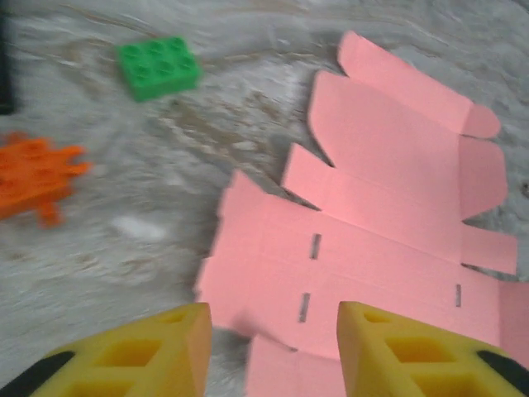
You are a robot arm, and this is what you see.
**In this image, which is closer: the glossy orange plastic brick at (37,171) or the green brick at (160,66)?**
the glossy orange plastic brick

